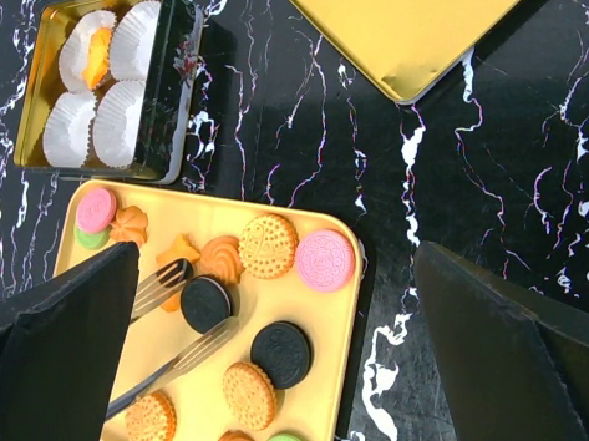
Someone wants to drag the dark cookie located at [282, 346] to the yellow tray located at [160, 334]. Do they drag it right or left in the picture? Left.
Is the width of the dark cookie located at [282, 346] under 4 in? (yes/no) Yes.
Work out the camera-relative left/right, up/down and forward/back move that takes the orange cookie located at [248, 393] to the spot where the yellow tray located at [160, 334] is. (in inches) Left: 3 in, up: 1 in, forward: 3 in.
